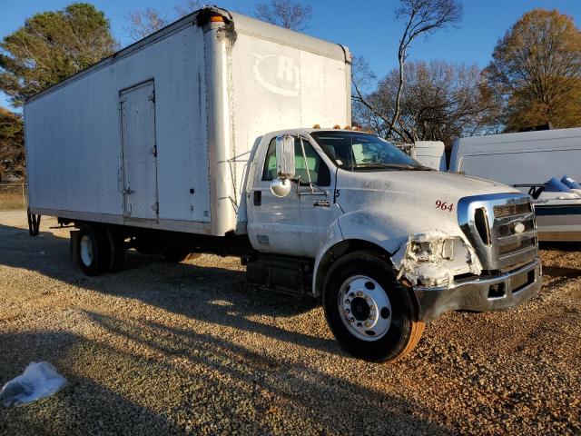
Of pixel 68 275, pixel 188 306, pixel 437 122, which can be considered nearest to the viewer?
pixel 188 306

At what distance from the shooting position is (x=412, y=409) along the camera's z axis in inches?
132

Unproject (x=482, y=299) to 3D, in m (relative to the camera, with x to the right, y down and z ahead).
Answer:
(1.60, 0.68, 3.88)

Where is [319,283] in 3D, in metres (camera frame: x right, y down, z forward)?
(0.29, 0.67, 4.77)

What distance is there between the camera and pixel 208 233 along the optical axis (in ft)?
18.7

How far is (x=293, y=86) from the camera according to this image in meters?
6.20

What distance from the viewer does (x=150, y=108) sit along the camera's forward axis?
6668 millimetres

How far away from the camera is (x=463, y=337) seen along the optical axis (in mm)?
4746

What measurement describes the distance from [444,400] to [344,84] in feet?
15.8

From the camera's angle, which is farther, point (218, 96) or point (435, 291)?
point (218, 96)

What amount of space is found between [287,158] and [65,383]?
285 cm

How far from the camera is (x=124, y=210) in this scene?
740 cm

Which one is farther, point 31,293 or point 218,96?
point 31,293

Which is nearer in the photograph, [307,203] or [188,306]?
[307,203]

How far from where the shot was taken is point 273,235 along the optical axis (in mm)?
5406

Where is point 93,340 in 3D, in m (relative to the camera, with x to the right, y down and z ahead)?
(-2.09, 1.30, 4.95)

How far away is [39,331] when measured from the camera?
17.1ft

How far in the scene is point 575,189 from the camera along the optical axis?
8.50 m

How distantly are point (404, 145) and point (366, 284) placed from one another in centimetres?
260

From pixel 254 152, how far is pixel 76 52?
33.1 m

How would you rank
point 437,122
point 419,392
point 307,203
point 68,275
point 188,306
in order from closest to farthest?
point 419,392, point 307,203, point 188,306, point 68,275, point 437,122

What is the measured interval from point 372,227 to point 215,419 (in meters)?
2.06

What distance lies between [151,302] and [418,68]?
28.8m
